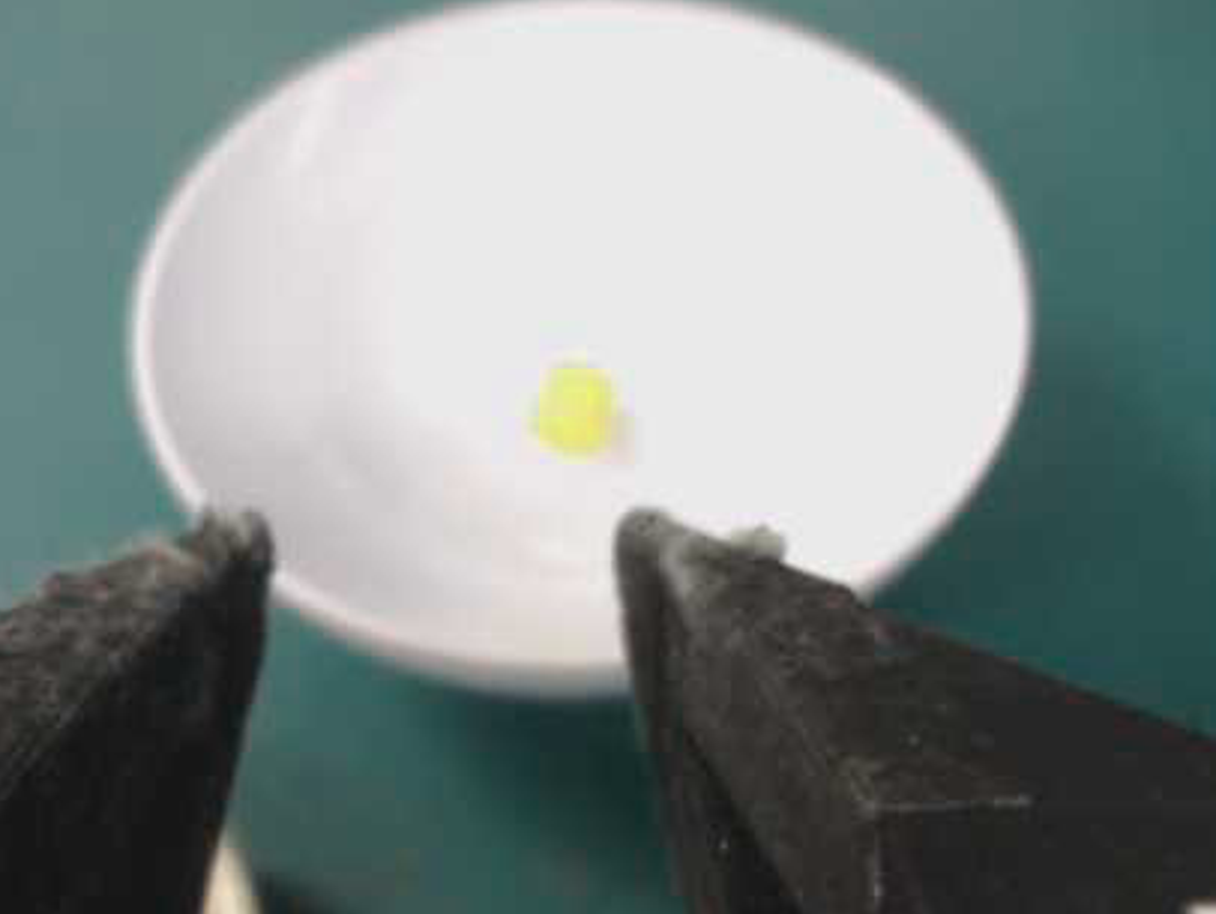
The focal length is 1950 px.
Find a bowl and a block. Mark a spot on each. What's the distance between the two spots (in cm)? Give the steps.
Bowl: pixel (582, 319), depth ≈ 40.0 cm
Block: pixel (573, 409), depth ≈ 37.6 cm
Offset in the image plane ≈ 2.0 cm
Depth offset = 40.0 − 37.6 = 2.4 cm
Straight-line distance = √(offset in the image plane² + depth offset²) = √(2.0² + 2.4²) = 3.1 cm
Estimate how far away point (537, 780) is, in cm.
35.6
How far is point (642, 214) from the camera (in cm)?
39.6
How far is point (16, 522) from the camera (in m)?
0.399
